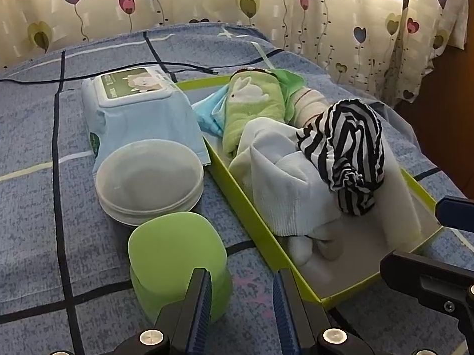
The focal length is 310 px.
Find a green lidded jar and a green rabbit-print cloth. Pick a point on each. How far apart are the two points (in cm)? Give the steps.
Green lidded jar: at (177, 260), depth ≈ 14.6 cm
Green rabbit-print cloth: at (254, 105), depth ≈ 29.0 cm
Difference across the image ≈ 13.0 cm
Depth difference = 29.0 − 14.6 = 14.4 cm
Straight-line distance = √(difference across the image² + depth difference²) = √(13.0² + 14.4²) = 19.4 cm
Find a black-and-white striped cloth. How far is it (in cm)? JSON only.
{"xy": [352, 155], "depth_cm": 20.7}
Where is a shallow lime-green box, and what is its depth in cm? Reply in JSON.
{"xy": [242, 210], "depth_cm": 22.5}
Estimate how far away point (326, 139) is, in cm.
21.5
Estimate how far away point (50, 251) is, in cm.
20.0
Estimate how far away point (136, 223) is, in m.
0.17
